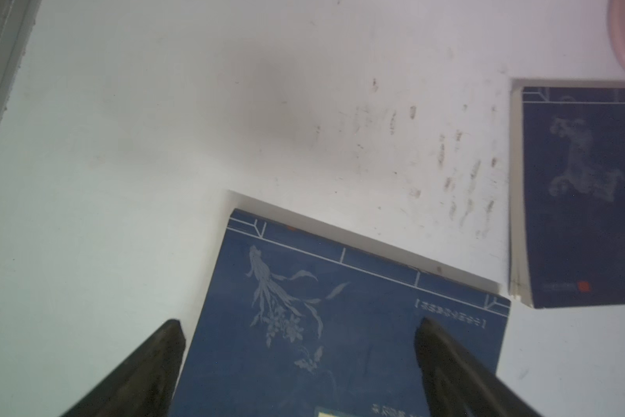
Shift needed to aim at the blue cover at (x=602, y=139), excluding any forward motion, in millimeters? No need to be exact. Answer: right: 197, then up: 34
